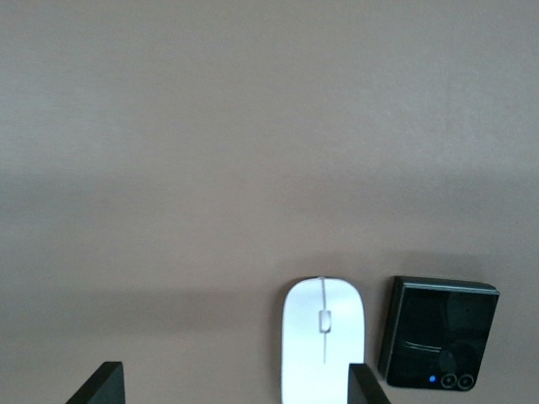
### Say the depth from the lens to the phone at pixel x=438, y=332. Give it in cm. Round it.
28 centimeters

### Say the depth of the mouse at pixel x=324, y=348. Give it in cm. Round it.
26 centimeters

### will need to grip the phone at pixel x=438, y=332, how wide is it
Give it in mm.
76 millimeters

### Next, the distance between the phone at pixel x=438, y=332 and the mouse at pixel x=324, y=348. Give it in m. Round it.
0.09 meters

